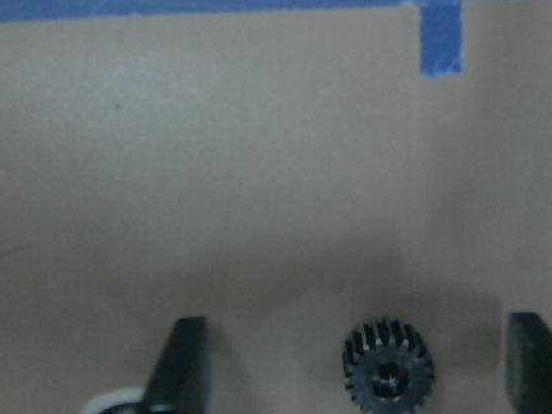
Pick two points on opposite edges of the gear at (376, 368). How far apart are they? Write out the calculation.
Real size ≈ 2.1 cm
Opposite edges: (344, 368), (432, 368)
Size in pixels = 432 - 344 = 88 px
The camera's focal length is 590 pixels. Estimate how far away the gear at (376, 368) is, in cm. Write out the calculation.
Depth = focal length × real size / size in pixels = 590 × 2.1 / 88 = 14.1 cm
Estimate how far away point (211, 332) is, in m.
0.150
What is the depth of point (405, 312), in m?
0.151
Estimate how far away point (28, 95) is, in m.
0.140
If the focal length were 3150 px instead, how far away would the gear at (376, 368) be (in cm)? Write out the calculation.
Depth = focal length × real size / size in pixels = 3150 × 2.1 / 88 = 75.2 cm
